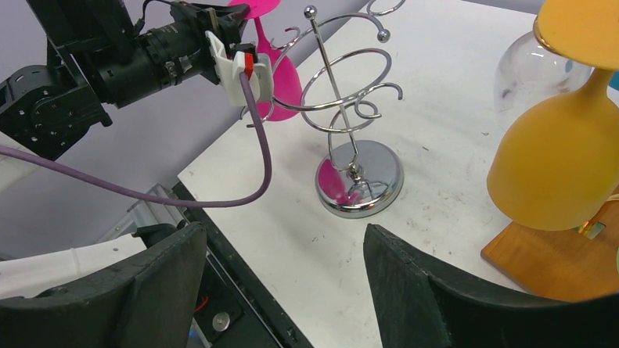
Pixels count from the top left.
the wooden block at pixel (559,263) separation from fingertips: 40.3 cm
